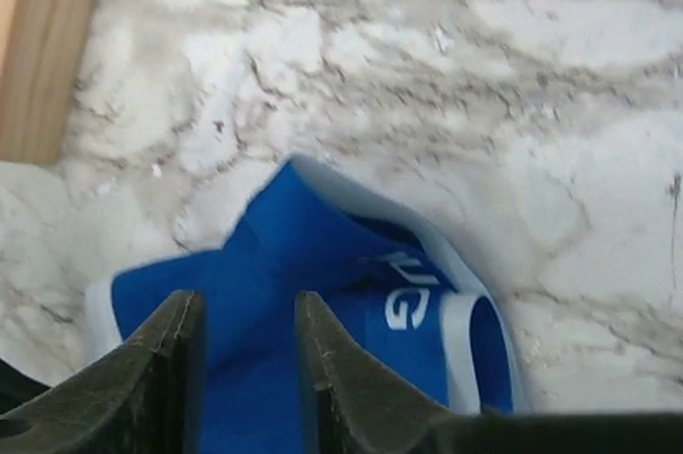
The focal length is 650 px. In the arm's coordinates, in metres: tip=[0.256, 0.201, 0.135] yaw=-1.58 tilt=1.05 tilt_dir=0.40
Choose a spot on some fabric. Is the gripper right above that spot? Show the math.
Fabric: pixel (392, 306)
Where the gripper would land: (418, 286)
Error right in the picture ≈ -0.010 m
Error up in the picture ≈ -0.008 m
Picture right, in the arm's axes = (cos(yaw), sin(yaw)) = (cos(-1.58), sin(-1.58)) = (-0.009, -1.000)
Picture up, in the arm's axes = (-sin(yaw), cos(yaw)) = (1.000, -0.009)
Move = error right × picture right + error up × picture up = -0.010 × (-0.009, -1.000) + (-0.008) × (1.000, -0.009) = (-0.008, 0.010) m
New position = tip + move = (0.256, 0.201) + (-0.008, 0.010) = (0.248, 0.211) m
Length of the move = √((-0.008)² + 0.010²) = 0.013 m
Lined up (within 0.02 m)? 0.013 < 0.02, so yes
